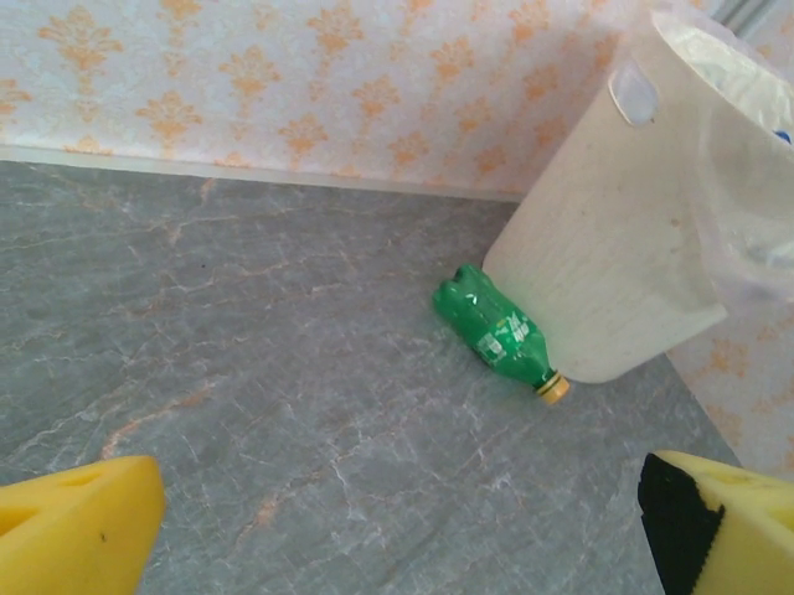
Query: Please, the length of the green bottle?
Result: 16.0 centimeters
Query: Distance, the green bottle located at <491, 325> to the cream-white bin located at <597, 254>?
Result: 11.5 centimeters
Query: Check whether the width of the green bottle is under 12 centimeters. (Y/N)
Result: Y
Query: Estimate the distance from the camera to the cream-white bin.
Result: 43.8 centimeters
